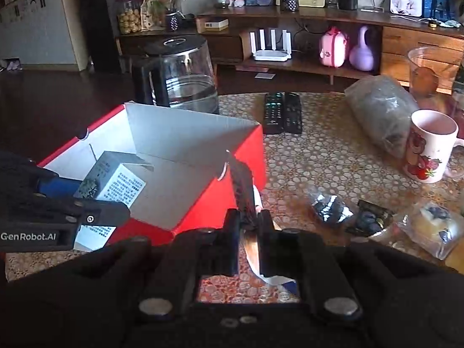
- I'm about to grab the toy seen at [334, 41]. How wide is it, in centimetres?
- roughly 15.4 cm
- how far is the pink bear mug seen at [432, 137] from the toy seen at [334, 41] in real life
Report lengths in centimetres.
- roughly 138.8 cm
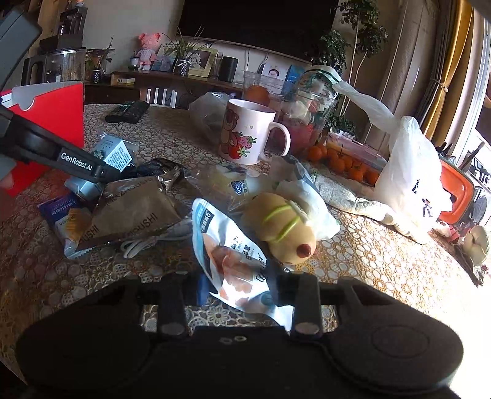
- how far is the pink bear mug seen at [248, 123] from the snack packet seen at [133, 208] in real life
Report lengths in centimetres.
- roughly 23.3 cm
